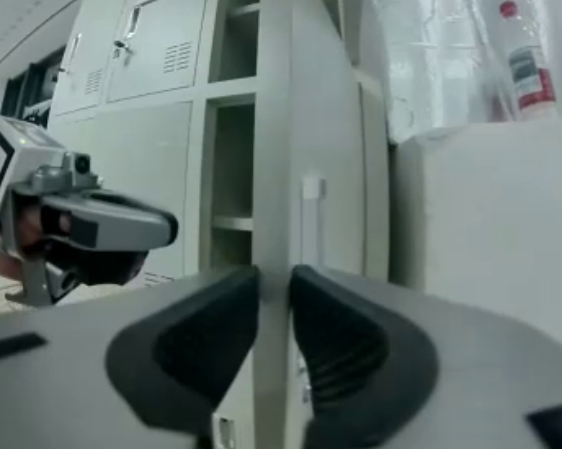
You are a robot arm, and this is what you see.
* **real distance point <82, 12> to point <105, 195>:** 86 centimeters
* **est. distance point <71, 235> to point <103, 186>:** 38 centimeters
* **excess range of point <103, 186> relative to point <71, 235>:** 30 centimeters
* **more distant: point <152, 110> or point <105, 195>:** point <152, 110>
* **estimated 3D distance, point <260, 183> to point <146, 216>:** 11 centimeters
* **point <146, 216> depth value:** 18 centimeters
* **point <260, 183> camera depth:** 12 centimeters
